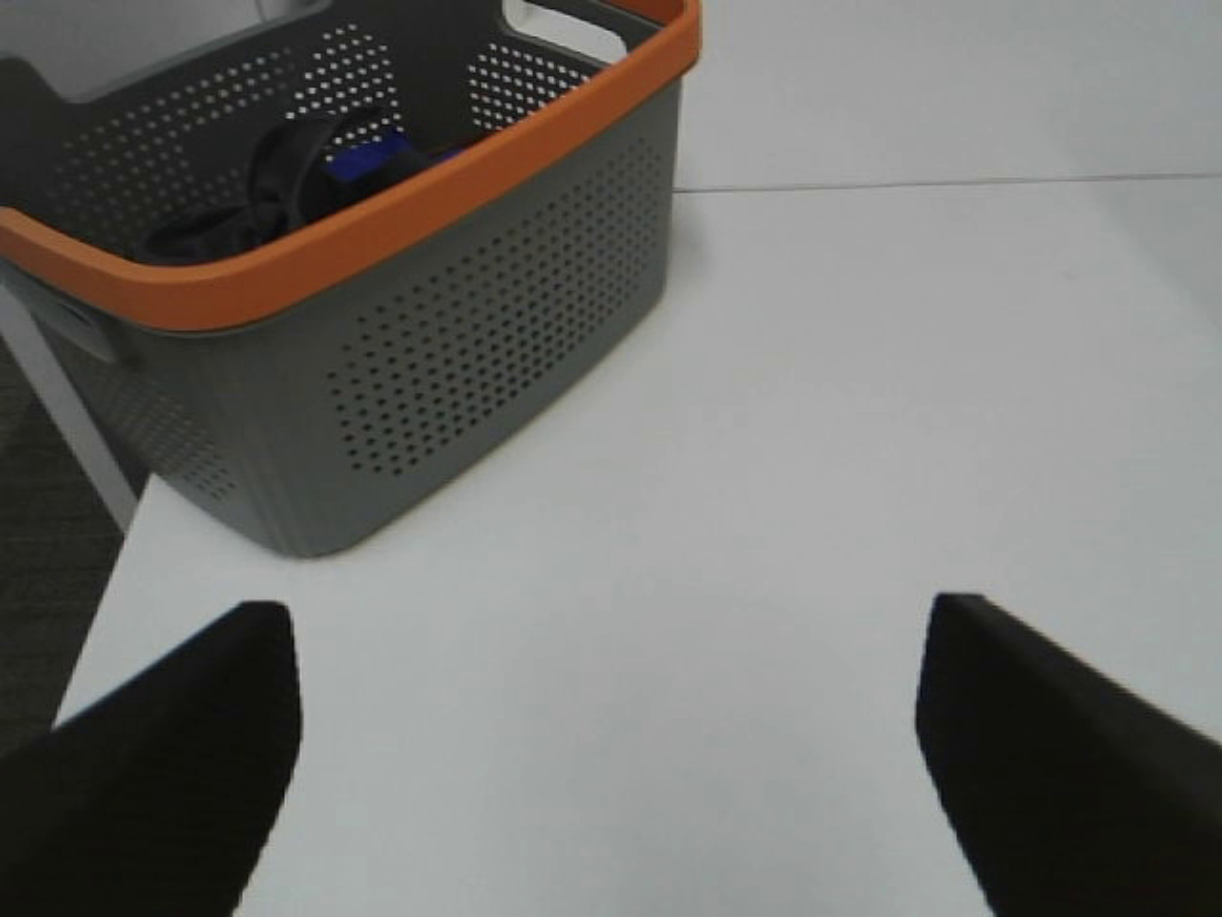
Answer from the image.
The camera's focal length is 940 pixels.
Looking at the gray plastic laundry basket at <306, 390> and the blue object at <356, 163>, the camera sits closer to the gray plastic laundry basket.
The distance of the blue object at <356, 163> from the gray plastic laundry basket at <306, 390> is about 285 mm.
